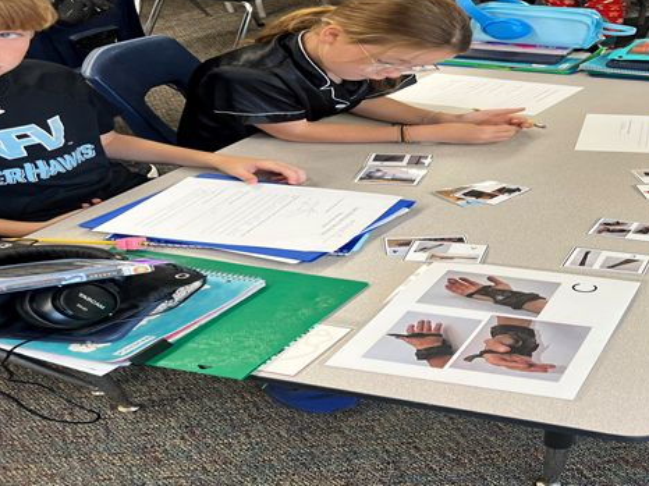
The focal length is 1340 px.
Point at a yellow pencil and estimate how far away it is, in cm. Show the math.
Location: (63, 241)
Edges: (7, 238), (116, 243)
Apparent span = sqrt((116 - 7)**2 + (243 - 238)**2) = 109 px
Physical span ~ 11.6 cm
Distance from the camera = focal length * physical span / apparent span = 1340 * 11.6 / 109 = 142.6 cm
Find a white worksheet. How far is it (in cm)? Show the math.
Location: (254, 215)
Edges: (95, 229), (387, 209)
Apparent span = sqrt((387 - 95)**2 + (229 - 209)**2) = 293 px
Physical span ~ 32.3 cm
Distance from the camera = focal length * physical span / apparent span = 1340 * 32.3 / 293 = 147.7 cm
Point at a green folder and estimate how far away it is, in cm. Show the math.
Location: (252, 319)
Edges: (146, 364), (366, 283)
Apparent span = sqrt((366 - 146)**2 + (364 - 283)**2) = 234 px
Physical span ~ 22.1 cm
Distance from the camera = focal length * physical span / apparent span = 1340 * 22.1 / 234 = 126.6 cm
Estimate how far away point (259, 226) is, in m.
1.446
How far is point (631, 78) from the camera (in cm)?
201.5
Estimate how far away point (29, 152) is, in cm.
170.5
